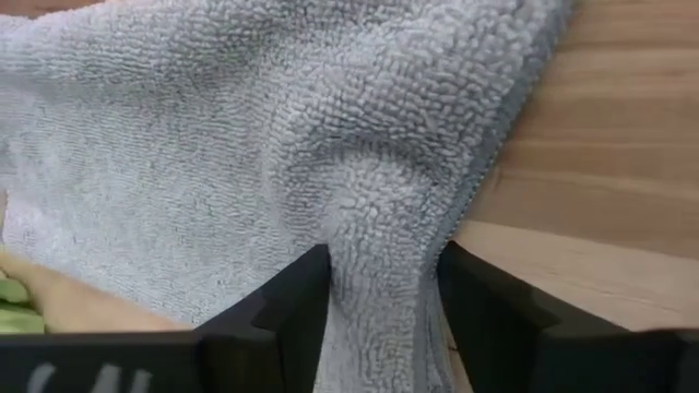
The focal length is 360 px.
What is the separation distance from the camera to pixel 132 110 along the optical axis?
0.120 m

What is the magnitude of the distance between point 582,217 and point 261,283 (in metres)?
0.095

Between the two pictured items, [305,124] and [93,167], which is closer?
[305,124]

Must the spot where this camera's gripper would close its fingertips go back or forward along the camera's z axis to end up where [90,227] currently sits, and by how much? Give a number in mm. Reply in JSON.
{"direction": "forward", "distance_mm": 45}

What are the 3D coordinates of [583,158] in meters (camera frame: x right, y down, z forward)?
(0.044, -0.008, 0.067)

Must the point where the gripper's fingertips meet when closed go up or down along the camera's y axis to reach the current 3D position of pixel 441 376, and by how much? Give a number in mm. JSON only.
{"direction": "down", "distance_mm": 34}

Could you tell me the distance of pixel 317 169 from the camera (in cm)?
9.4

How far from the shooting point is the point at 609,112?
2.46 inches

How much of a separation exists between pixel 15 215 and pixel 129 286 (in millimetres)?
81

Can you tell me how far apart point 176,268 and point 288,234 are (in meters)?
0.060

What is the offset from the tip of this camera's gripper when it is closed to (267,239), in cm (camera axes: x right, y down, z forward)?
(-3.9, -0.5, 0.5)

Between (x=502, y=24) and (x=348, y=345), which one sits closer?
(x=502, y=24)

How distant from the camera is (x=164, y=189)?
12.7 cm

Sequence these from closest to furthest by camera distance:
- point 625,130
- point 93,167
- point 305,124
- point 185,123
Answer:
point 625,130 → point 305,124 → point 185,123 → point 93,167

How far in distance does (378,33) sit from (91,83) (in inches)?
4.12

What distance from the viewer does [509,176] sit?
0.243 ft

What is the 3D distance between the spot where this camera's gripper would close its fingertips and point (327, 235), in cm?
2.3

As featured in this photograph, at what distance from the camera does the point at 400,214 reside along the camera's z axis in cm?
8.6

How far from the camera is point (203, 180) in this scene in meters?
0.118

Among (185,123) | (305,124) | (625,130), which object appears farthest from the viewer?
(185,123)

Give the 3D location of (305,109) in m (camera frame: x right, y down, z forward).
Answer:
(-0.012, -0.022, 0.088)

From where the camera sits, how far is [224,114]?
0.347 feet

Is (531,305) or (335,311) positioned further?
(335,311)

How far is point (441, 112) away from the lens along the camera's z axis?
0.074 meters

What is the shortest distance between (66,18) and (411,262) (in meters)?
0.137

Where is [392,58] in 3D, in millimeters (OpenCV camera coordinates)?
(8, -30, 75)
